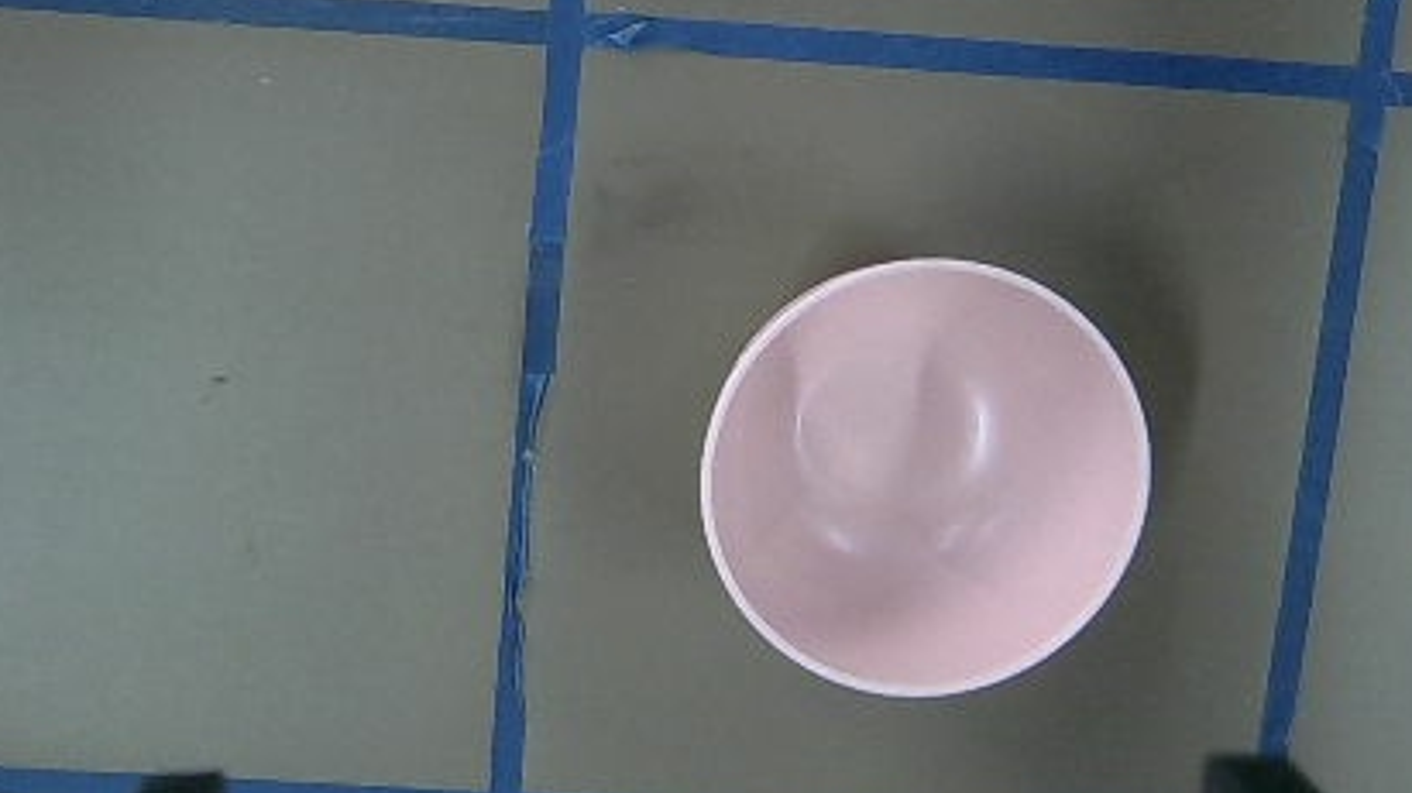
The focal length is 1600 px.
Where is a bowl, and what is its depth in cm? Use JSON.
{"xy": [929, 454], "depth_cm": 47.3}
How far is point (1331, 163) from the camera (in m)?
0.468
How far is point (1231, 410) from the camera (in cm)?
47.8
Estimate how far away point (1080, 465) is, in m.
0.441
